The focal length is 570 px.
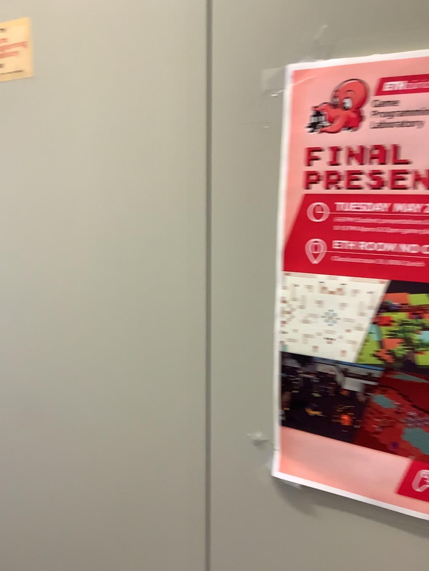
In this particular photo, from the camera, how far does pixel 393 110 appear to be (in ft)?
1.65

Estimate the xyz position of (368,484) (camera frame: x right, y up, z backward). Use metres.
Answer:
(0.15, -0.20, -0.57)

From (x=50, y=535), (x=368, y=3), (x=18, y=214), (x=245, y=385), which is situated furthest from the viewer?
(x=50, y=535)

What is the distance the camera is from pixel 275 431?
2.03ft

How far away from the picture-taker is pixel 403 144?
1.64ft

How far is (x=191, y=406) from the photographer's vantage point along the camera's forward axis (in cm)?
67

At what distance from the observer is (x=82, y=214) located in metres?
0.71

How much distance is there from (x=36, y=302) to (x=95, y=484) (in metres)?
0.26

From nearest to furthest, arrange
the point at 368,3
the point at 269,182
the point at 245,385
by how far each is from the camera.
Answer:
the point at 368,3 < the point at 269,182 < the point at 245,385

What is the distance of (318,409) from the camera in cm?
58

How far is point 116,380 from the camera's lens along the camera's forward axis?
725 mm

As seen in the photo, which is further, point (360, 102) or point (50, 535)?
point (50, 535)

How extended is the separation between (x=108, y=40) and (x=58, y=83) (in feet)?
0.29

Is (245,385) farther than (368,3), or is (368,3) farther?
(245,385)

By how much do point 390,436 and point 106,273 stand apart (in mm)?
374

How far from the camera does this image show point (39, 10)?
2.27ft

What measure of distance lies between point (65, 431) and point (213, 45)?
0.53 metres

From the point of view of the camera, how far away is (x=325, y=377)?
1.87 feet

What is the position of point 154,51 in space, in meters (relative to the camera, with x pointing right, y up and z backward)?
(-0.06, 0.25, -0.62)

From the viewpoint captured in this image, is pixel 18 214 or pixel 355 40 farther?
pixel 18 214

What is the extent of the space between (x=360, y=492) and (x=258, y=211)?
0.30 metres

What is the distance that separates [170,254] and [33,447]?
38 cm

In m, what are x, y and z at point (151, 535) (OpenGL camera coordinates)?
(-0.08, -0.32, -0.74)
